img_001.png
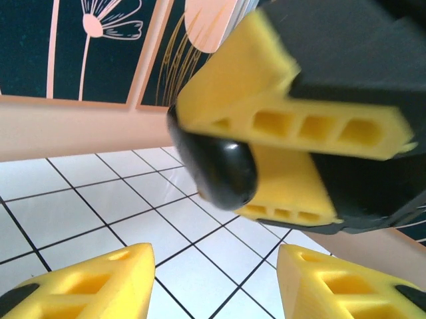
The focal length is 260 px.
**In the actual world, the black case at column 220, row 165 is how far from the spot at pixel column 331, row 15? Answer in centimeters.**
around 5.2 cm

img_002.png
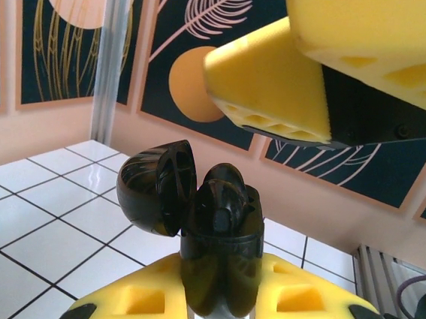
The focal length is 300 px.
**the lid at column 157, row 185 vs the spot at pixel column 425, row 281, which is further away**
the spot at pixel column 425, row 281

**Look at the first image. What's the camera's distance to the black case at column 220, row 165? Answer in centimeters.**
around 8.2 cm

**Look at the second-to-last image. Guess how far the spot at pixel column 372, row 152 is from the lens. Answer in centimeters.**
around 7.2 cm

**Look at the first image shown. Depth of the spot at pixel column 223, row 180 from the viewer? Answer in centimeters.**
around 8.4 cm

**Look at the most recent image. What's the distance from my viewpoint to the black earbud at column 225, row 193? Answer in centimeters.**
around 7.0 cm

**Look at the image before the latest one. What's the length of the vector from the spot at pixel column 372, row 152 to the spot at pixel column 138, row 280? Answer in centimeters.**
around 7.6 cm

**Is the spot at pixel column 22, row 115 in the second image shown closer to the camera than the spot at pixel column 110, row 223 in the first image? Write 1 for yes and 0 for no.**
0

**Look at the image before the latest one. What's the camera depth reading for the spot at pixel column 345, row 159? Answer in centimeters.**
around 13.0 cm

